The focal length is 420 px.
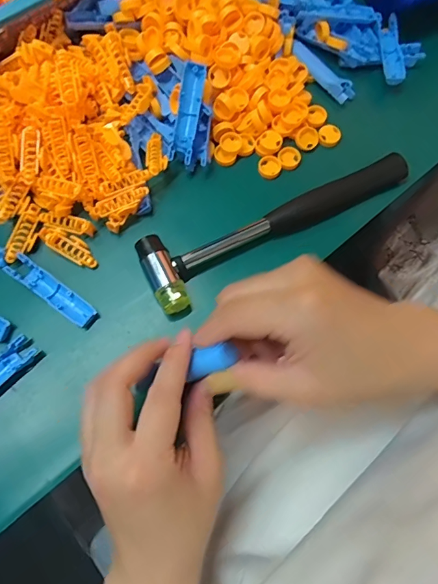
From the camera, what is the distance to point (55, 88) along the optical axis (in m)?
0.328

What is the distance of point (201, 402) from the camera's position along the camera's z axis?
260mm

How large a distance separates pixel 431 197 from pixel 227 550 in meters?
0.479

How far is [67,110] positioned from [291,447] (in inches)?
12.67

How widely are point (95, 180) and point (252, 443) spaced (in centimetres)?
25.0

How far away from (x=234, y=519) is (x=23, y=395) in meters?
0.186

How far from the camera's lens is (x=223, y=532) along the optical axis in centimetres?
31.6

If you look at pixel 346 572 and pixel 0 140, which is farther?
pixel 0 140

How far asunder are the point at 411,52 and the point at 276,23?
0.135m

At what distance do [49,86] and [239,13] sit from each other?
17.7 cm

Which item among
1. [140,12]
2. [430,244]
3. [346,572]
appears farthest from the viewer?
[430,244]

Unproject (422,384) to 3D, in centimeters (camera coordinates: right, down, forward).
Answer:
(12.2, 5.5, 25.0)

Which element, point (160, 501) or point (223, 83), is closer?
point (160, 501)

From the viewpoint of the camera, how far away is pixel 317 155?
0.377 meters

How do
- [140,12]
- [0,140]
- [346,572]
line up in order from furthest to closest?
[140,12]
[0,140]
[346,572]

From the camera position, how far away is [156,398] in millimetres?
229

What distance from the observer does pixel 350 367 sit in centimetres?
21.6

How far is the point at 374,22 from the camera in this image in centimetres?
39.6

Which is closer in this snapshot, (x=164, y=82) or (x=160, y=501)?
(x=160, y=501)

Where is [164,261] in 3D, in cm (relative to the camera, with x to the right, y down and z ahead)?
(-4.2, -2.4, 32.4)

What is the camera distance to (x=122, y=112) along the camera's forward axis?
355 mm

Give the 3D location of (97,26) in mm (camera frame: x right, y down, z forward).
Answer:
(-105, -230, 363)

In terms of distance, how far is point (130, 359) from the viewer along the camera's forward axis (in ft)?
0.801
